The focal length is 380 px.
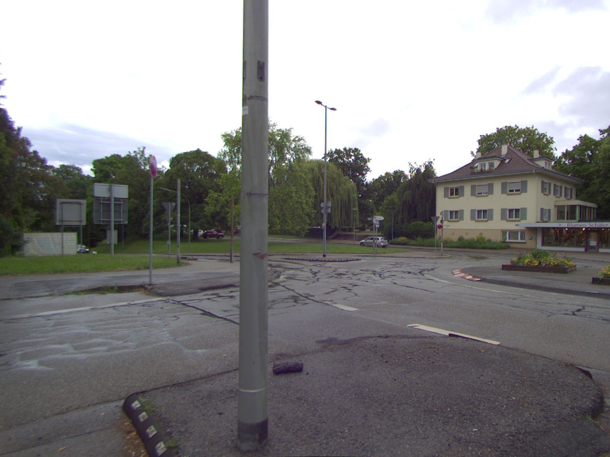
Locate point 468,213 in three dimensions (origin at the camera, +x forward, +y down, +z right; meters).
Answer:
(49.40, -1.98, 22.01)

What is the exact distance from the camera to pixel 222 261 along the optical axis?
17.2 meters

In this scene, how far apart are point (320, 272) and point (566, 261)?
35.3 feet

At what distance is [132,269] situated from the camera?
12.9 metres

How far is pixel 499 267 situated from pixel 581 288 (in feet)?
18.4

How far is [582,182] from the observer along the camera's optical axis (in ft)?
181

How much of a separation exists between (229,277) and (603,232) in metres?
42.7

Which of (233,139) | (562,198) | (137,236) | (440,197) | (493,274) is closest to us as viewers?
(233,139)

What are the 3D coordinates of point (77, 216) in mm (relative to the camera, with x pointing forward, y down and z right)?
(23600, -677, -13845)

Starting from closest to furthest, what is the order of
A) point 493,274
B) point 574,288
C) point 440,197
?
point 574,288 → point 493,274 → point 440,197

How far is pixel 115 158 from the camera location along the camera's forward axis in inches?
3142

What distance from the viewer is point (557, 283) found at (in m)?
10.8

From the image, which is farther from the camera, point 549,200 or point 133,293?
point 549,200

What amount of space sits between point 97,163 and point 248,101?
85.5 meters

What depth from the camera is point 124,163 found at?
2783 inches

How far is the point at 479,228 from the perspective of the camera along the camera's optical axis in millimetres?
48289

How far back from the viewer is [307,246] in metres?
38.2

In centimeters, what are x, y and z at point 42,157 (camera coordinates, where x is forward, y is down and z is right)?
(6168, -1089, -4145)

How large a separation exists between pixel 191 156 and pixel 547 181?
50890mm

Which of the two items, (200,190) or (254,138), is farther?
(200,190)

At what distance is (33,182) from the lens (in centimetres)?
5796

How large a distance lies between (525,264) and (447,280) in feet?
19.9
